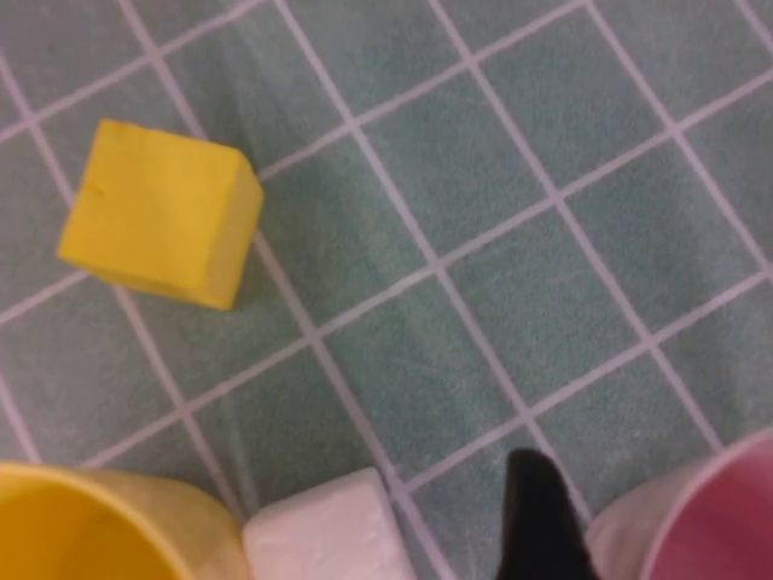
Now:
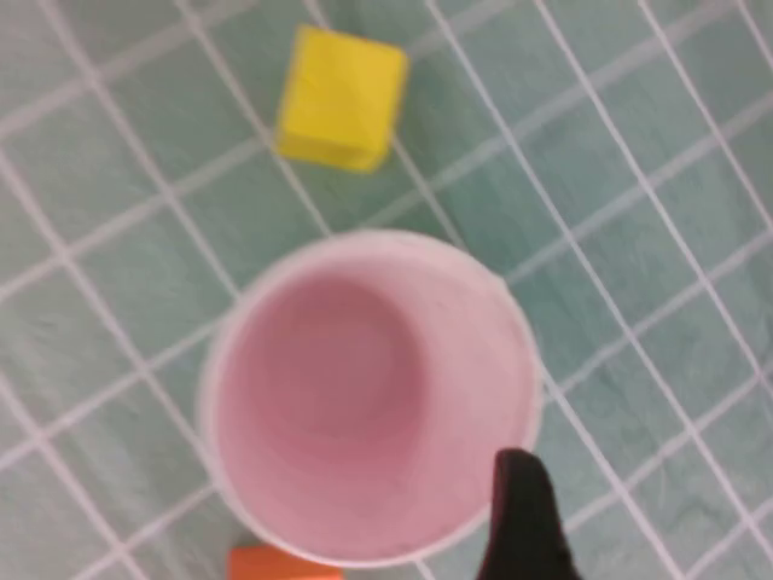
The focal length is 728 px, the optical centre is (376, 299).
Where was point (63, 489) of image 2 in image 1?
out of view
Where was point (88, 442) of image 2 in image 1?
out of view
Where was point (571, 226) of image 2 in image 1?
[526, 390]
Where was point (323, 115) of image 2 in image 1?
[118, 241]
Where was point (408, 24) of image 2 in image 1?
[305, 124]
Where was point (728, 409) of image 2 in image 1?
out of view
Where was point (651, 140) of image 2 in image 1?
[652, 269]
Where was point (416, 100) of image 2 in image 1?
[308, 218]
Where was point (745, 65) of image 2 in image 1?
out of view
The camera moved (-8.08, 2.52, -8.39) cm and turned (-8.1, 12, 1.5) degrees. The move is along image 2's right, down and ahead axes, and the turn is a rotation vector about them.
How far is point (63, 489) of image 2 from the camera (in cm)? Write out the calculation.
Match in image 1: out of view, so can't triangulate
Depth by eye ≈ 25.3 cm
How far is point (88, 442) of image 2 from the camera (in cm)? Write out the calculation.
Match in image 1: out of view, so can't triangulate
Depth by eye ≈ 25.5 cm
